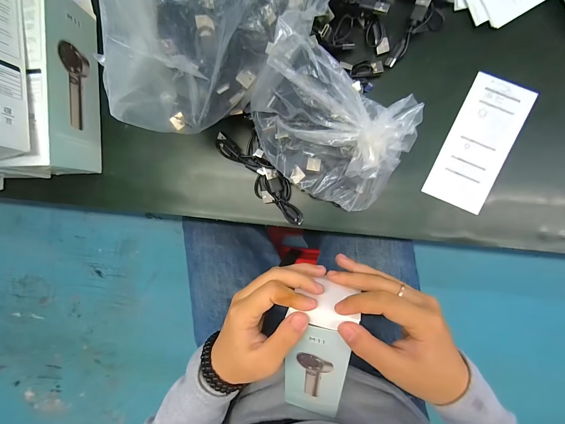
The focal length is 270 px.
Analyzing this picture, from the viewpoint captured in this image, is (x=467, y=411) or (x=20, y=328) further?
(x=20, y=328)

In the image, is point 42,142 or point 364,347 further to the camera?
point 42,142

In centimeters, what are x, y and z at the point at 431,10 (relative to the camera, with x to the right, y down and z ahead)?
(13.3, -18.1, 24.2)

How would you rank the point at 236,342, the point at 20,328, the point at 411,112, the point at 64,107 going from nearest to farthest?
the point at 411,112, the point at 236,342, the point at 64,107, the point at 20,328

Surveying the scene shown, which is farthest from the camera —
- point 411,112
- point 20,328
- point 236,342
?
point 20,328

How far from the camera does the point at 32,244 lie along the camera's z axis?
3.621ft

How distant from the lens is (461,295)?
6.231 feet

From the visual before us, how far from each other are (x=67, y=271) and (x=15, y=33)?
3.861ft

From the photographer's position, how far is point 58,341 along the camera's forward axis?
1.10 metres

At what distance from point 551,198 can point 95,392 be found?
149.2cm

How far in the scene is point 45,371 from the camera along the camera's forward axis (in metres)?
1.14

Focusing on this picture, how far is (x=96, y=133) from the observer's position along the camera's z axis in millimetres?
282

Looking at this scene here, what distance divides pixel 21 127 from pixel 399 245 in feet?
1.47

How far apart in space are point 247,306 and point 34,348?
146.6 centimetres

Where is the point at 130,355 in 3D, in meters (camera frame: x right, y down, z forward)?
(-0.626, 0.589, 1.108)

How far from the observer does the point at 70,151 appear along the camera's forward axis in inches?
9.95

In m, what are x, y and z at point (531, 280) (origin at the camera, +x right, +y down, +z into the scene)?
(1.415, 0.387, 1.540)

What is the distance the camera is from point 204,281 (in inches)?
18.40

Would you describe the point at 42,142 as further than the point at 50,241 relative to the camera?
No

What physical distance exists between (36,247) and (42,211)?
153 mm

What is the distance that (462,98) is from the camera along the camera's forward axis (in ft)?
0.82

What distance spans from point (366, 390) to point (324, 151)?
30.6 centimetres

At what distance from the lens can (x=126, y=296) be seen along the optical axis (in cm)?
109.8
